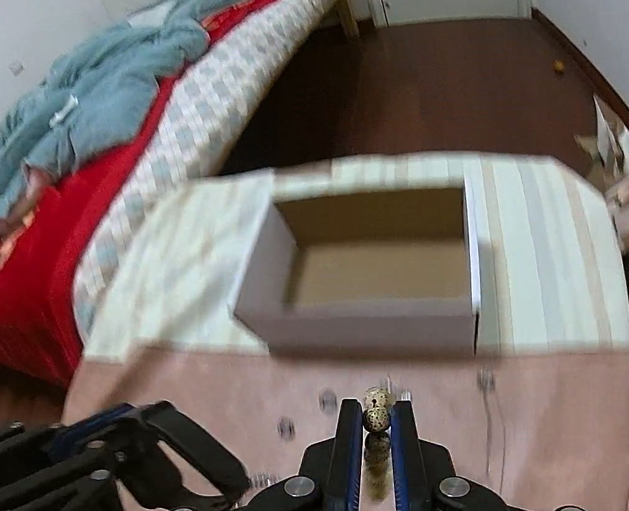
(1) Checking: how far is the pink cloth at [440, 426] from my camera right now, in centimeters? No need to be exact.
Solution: 24 cm
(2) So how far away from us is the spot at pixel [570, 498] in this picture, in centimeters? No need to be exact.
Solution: 18 cm
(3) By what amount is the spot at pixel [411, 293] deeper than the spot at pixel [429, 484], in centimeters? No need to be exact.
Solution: 25 cm
